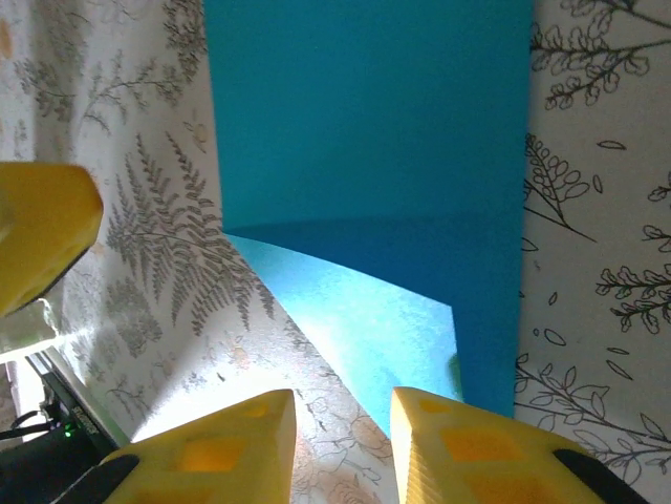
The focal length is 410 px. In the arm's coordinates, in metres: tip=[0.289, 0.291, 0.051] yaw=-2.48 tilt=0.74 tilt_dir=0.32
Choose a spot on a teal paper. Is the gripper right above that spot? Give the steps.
Teal paper: pixel (371, 116)
Going straight down, the gripper lands at: (418, 355)
Offset right in the image ~ -0.015 m
Offset up in the image ~ 0.067 m
Image right, in the arm's axes = (cos(yaw), sin(yaw)) = (cos(-2.48), sin(-2.48)) = (-0.789, -0.614)
Image up, in the arm's axes = (-sin(yaw), cos(yaw)) = (0.614, -0.789)
Move = offset right * image right + offset up * image up = -0.015 * (-0.789, -0.614) + 0.067 * (0.614, -0.789) = (0.053, -0.044) m
Goal = tip + move = (0.289, 0.291) + (0.053, -0.044) = (0.342, 0.247) m
Length of the move = sqrt(0.053**2 + (-0.044)**2) = 0.069 m
Lined up (within 0.02 m)? 0.069 >= 0.02, so no
